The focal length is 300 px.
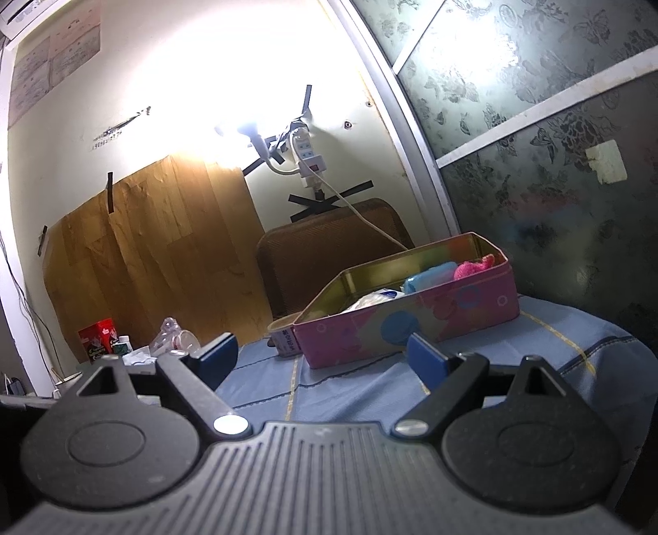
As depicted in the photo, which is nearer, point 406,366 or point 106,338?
point 406,366

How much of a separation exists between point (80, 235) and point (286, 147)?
0.652 meters

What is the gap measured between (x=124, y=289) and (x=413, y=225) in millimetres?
809

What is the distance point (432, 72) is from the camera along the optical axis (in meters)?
0.522

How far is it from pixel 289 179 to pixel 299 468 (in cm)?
74.6

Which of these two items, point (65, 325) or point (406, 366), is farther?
point (65, 325)

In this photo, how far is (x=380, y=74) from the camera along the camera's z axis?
70.0 centimetres

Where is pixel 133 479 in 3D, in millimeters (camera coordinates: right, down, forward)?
(-32, 37, 35)

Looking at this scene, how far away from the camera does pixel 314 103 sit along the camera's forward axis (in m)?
0.746

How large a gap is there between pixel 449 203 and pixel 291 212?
391 mm

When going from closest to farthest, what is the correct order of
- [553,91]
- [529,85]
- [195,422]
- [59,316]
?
1. [195,422]
2. [553,91]
3. [529,85]
4. [59,316]

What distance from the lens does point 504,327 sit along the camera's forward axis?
0.982 ft

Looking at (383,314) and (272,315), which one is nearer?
(383,314)

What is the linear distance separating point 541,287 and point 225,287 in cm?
71.3

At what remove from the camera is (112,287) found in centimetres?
72.0

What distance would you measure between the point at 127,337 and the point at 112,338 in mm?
56

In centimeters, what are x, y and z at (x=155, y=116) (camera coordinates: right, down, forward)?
(-46.9, -41.8, 70.6)

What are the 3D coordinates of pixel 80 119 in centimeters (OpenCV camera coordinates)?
(-78.2, -46.9, 68.4)

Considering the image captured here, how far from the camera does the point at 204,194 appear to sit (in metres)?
0.725

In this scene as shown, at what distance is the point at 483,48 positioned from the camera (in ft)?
1.152

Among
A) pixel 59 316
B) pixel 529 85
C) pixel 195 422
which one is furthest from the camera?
pixel 59 316

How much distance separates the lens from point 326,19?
28.60 inches

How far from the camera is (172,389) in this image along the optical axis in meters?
0.071
